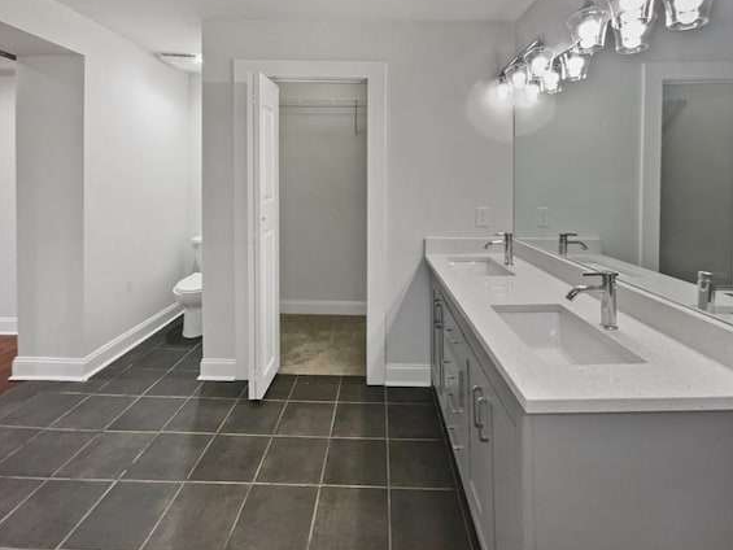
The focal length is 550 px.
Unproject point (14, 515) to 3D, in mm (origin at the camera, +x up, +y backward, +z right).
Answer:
(-960, -2206, -1402)

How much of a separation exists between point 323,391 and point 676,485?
2.56 metres

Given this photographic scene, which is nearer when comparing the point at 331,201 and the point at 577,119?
the point at 577,119

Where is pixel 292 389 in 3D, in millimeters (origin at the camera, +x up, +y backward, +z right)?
(-756, -3623, -487)

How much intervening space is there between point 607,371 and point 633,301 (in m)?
0.65

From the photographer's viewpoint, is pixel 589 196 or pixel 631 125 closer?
pixel 631 125

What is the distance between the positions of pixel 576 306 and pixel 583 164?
76cm

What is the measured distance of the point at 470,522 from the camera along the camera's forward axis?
2170 millimetres

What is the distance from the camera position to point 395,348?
3.77 metres

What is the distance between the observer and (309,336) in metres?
4.90

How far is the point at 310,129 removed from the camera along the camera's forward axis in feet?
18.3

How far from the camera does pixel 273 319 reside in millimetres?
3760

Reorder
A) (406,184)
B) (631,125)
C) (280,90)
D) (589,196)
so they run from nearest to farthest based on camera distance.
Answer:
1. (631,125)
2. (589,196)
3. (406,184)
4. (280,90)

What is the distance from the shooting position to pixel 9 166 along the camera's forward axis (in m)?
4.83

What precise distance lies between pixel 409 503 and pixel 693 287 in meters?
1.38

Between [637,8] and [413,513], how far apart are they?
2.01 meters

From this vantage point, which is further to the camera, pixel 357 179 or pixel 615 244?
pixel 357 179

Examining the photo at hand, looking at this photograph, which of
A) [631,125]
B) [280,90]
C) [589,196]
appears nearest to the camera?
[631,125]

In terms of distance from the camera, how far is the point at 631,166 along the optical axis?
6.55 ft

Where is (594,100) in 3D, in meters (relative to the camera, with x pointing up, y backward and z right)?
(0.74, -2.32, 0.97)

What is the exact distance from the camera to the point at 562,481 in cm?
127

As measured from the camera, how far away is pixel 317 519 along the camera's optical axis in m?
2.19

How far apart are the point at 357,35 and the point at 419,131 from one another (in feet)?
2.42
